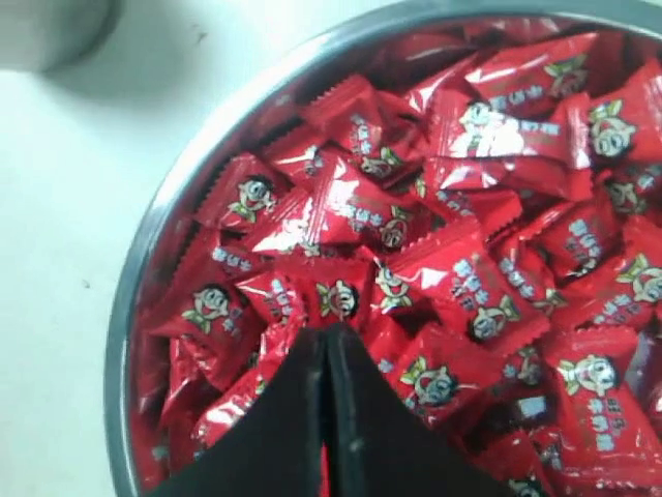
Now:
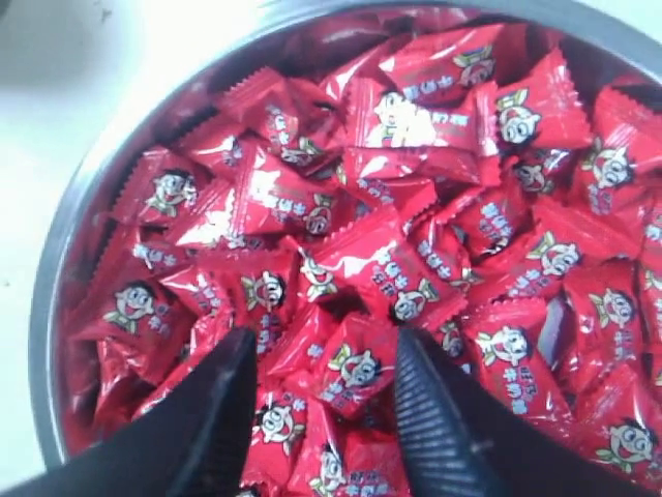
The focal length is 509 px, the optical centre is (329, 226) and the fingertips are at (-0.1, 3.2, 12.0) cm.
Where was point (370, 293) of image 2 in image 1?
[448, 306]
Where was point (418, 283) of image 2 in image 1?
[499, 299]
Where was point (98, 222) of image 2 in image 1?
[181, 226]
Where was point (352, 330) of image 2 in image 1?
[429, 342]
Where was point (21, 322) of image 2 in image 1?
[97, 325]
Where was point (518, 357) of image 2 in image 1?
[605, 387]
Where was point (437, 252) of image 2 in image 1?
[519, 269]
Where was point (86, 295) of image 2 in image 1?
[165, 294]
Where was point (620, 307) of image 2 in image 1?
out of view
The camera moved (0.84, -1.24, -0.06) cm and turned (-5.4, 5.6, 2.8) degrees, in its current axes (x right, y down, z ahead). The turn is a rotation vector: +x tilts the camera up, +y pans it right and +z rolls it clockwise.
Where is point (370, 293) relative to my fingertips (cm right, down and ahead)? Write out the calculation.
Match in image 1: (448, 306)
Lens distortion: small
With the camera's turn undone = (448, 306) rotated by (5.4, -5.6, -2.8) degrees = (398, 252)
Parallax in y = 252 - 293 = -41 px
Pixels from centre = 252 - 226 = 26 px
Depth = (focal length * move down - pixels from centre * move ahead) / parallax = (509 * (-1.24) - 26 * (-0.06)) / (-41) = (-631.16 - (-1.56)) / (-41) = -629.6 / (-41) = 15.4 cm
Right of the camera = (x - centre x) * depth / focal length = (370 - 329) * 15.4 / 509 = 1.2 cm
Down from the camera = (y - centre y) * depth / focal length = (293 - 226) * 15.4 / 509 = 2.0 cm
From the fingertips = (right, down, depth) - fingertips = (1.2, 2.0, 15.4) - (-0.1, 3.2, 12.0) = (1.3, -1.2, 3.4) cm
Between the fingers? no
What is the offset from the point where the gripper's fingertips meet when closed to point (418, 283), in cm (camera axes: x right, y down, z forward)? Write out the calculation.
Match in image 1: (499, 299)
Lens distortion: small
With the camera's turn undone = (499, 299) rotated by (5.4, -5.6, -2.8) degrees = (446, 242)
Parallax in y = 242 - 283 = -41 px
Pixels from centre = 242 - 226 = 16 px
Depth = (focal length * move down - pixels from centre * move ahead) / parallax = (509 * (-1.24) - 16 * (-0.06)) / (-41) = (-631.16 - (-0.96)) / (-41) = -630.2 / (-41) = 15.4 cm
Right of the camera = (x - centre x) * depth / focal length = (418 - 329) * 15.4 / 509 = 2.7 cm
Down from the camera = (y - centre y) * depth / focal length = (283 - 226) * 15.4 / 509 = 1.7 cm
From the fingertips = (right, down, depth) - fingertips = (2.7, 1.7, 15.4) - (-0.1, 3.2, 12.0) = (2.8, -1.5, 3.4) cm
Between the fingers? no
